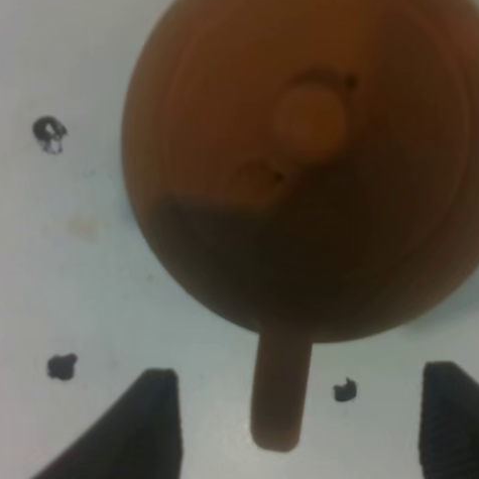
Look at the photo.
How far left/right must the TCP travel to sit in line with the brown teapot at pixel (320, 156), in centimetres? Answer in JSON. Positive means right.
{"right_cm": 0.4}
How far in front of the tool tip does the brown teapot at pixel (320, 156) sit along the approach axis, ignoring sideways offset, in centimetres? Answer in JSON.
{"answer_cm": 0.7}
